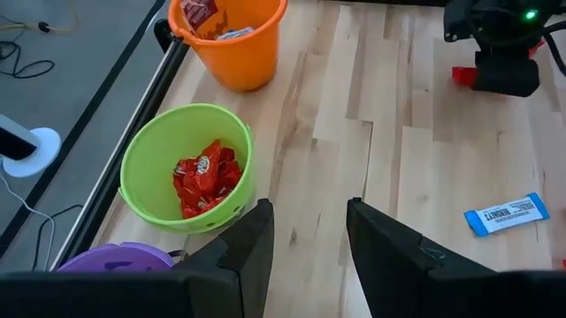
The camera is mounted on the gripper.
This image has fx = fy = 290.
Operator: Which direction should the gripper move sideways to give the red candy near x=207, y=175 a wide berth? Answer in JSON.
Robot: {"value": "right"}
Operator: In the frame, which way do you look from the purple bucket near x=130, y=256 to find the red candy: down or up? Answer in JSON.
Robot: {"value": "up"}
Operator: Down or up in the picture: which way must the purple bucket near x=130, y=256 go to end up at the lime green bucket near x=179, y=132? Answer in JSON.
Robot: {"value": "up"}
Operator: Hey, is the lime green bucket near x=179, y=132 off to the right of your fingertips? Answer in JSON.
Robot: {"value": false}
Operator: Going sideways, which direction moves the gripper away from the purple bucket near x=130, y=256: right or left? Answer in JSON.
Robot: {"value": "right"}
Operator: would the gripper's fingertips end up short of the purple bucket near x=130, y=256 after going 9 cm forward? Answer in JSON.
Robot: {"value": true}
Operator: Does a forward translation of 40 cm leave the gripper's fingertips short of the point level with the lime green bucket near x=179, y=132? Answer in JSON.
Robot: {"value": false}
